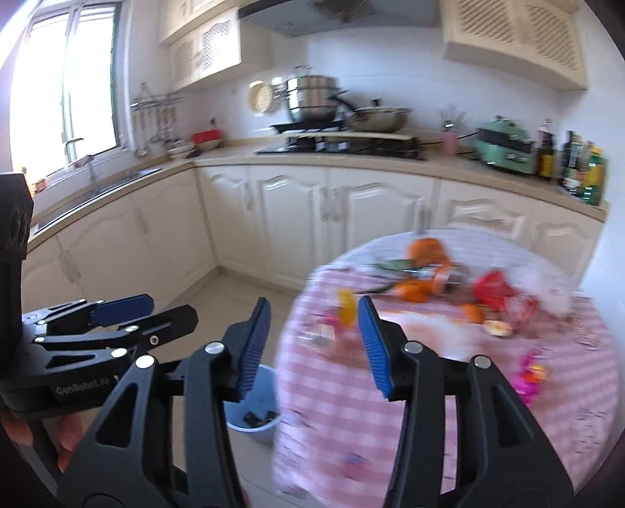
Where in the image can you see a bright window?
[66,86]

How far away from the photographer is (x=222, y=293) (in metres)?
1.423

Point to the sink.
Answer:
(98,192)

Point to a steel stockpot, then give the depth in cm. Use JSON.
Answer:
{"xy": [313, 98], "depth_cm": 101.1}

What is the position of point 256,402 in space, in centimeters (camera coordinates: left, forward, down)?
(22.9, 78.0, 63.9)

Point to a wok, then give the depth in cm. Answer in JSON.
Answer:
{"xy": [377, 117], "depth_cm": 88.0}

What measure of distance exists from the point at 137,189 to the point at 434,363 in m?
1.268

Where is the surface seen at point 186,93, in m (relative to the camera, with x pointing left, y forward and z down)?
(1.046, 1.497, -1.212)

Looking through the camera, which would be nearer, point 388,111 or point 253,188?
point 388,111

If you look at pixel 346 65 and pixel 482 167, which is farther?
pixel 346 65

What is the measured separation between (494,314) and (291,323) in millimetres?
277

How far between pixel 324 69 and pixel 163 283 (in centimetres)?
157.2

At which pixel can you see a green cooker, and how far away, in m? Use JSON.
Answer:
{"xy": [504, 147], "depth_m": 0.653}

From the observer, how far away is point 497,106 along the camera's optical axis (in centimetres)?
86.1

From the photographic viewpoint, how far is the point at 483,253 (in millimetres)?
393

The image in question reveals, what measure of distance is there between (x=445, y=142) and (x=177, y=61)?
191.4 cm

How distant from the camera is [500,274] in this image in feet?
0.868

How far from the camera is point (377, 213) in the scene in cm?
89.6

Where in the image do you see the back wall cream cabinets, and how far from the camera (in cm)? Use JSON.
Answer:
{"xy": [297, 211], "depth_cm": 106.0}

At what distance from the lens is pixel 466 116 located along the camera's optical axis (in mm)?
975

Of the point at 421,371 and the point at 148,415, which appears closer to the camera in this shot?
the point at 148,415

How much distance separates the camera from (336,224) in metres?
1.001

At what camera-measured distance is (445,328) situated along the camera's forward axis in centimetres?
21.4
